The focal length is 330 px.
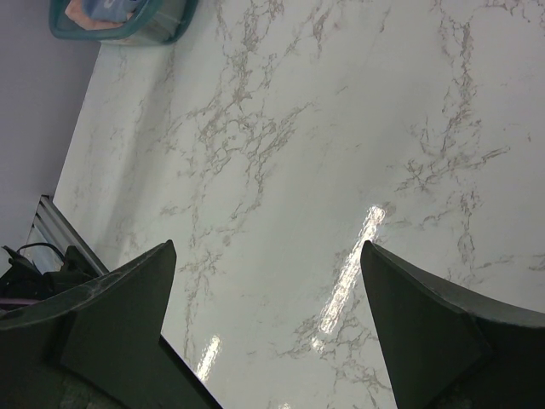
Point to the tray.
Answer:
(119, 21)

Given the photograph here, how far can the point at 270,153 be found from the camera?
1.235 feet

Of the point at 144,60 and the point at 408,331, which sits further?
the point at 144,60

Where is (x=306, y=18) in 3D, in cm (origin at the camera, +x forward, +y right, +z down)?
(36.9, 3.9, -20.9)

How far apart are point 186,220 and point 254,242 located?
12.1 cm

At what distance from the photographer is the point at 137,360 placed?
108 millimetres

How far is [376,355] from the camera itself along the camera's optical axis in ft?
0.93

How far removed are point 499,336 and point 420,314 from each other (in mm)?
32

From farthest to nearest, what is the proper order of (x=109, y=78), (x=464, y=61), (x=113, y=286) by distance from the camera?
(x=109, y=78) > (x=464, y=61) > (x=113, y=286)

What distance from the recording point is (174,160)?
479mm

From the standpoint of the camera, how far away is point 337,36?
0.34 metres

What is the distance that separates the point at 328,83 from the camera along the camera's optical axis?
0.34m

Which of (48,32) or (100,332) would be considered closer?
(100,332)

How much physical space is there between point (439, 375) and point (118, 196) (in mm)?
566

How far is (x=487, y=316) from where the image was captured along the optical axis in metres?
0.07

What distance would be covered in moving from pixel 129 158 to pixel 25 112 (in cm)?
31.2

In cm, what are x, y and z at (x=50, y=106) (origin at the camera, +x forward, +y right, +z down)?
(70.0, -46.8, -21.1)

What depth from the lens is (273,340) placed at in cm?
34.6
